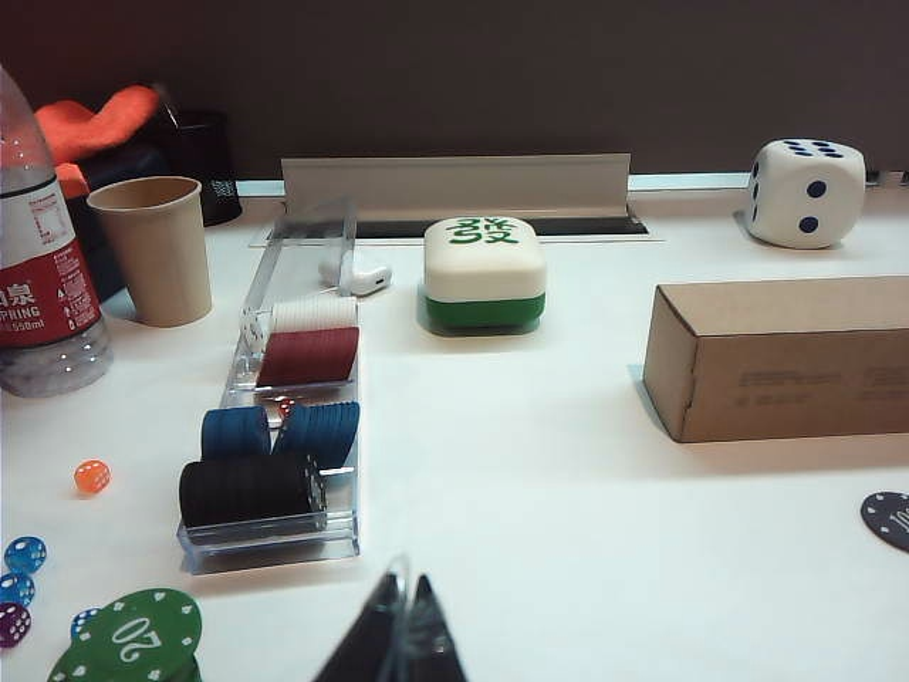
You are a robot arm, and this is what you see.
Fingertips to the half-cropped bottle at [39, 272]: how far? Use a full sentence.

The half-cropped bottle at [39, 272] is located 14.4 inches from the end effector's fingertips.

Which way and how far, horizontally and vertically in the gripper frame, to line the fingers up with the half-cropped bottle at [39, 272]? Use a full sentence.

Move the gripper 9.3 inches to the left and 2.5 inches down.

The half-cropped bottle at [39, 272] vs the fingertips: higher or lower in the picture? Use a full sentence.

The half-cropped bottle at [39, 272] is higher in the picture.

